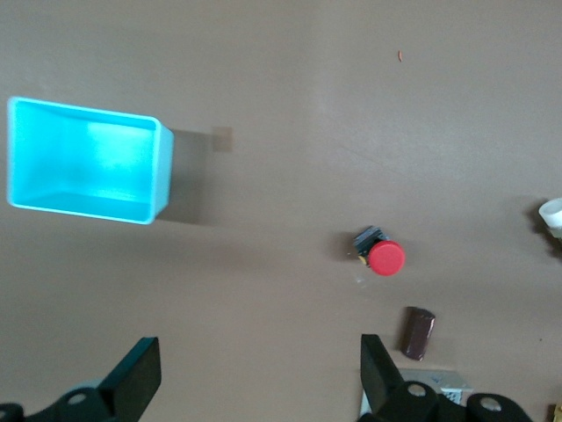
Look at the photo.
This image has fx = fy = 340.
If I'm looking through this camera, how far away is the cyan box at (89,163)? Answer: ~15.9 inches.
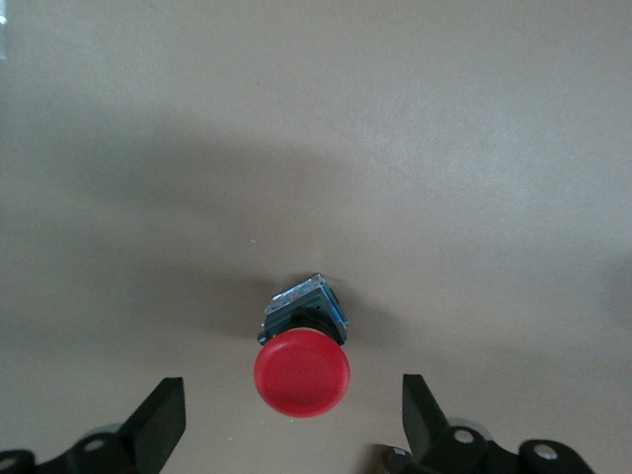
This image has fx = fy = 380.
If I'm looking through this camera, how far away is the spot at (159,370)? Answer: ~9.2 inches.
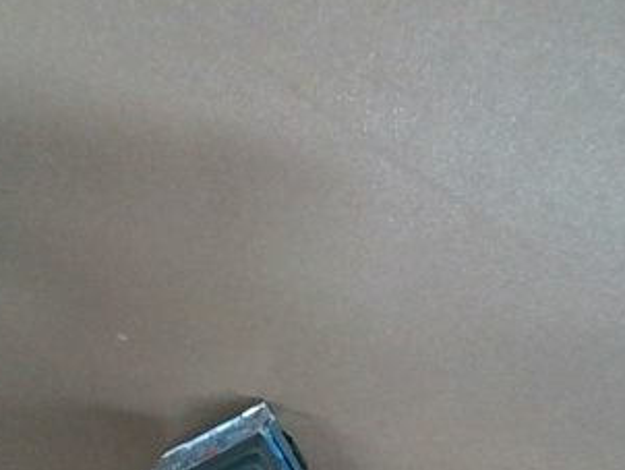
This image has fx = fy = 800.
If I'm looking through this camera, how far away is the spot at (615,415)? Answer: ~8.5 inches.
